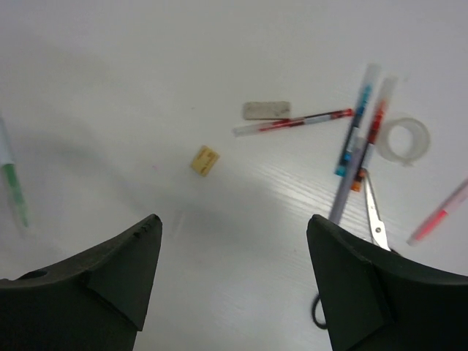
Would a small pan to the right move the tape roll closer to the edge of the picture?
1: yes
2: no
2

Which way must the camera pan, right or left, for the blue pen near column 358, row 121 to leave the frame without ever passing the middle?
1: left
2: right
1

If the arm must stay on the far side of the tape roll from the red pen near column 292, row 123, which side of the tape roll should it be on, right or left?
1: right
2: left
1

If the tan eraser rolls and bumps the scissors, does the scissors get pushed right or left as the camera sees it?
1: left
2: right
2

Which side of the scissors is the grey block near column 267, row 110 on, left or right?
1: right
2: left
2

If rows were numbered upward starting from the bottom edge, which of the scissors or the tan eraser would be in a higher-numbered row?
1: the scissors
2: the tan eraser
2

